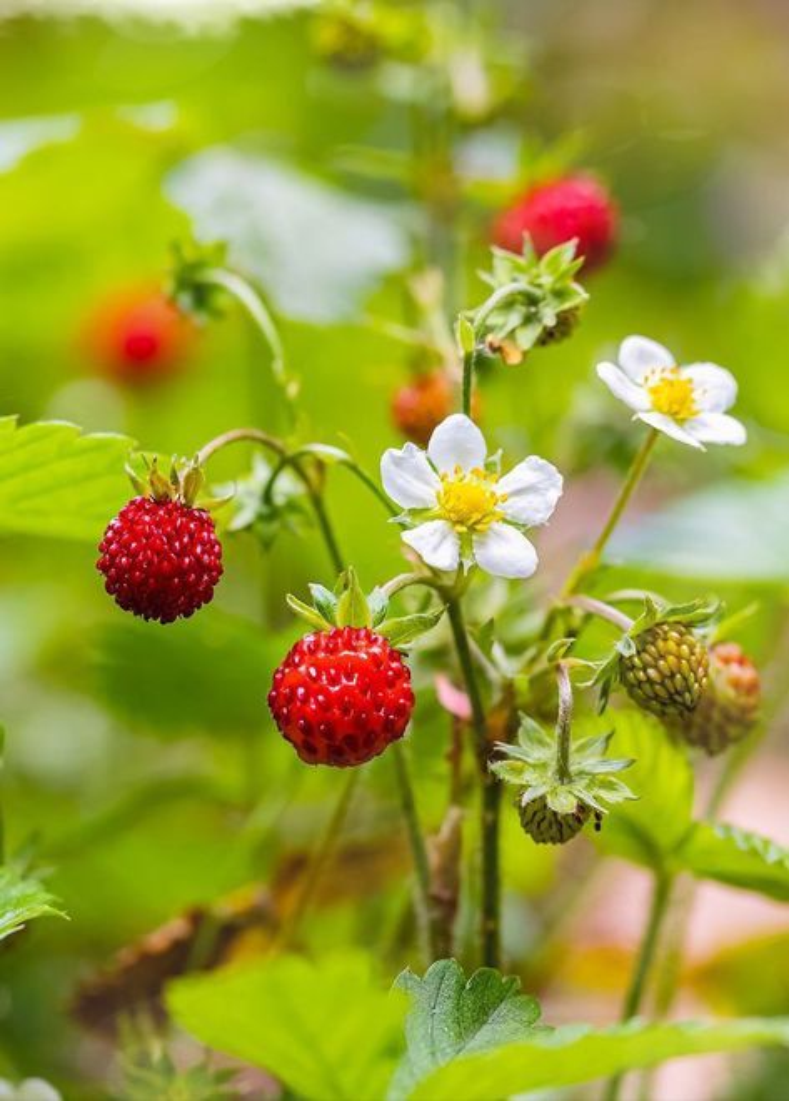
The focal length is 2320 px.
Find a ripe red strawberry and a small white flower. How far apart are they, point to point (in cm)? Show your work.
Ripe red strawberry: pixel (341, 696), depth ≈ 20.3 cm
Small white flower: pixel (469, 501), depth ≈ 21.6 cm
Difference in the image plane ≈ 2.1 cm
Depth difference = 21.6 - 20.3 = 1.3 cm
Distance = √(difference in the image plane² + depth difference²) = √(2.1² + 1.3²) = 2.5 cm
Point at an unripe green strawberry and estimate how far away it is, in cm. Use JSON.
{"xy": [724, 701], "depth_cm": 23.8}
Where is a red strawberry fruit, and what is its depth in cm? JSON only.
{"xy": [162, 551], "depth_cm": 21.0}
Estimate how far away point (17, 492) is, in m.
0.227
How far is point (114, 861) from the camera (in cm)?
32.1
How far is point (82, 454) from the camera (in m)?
0.224
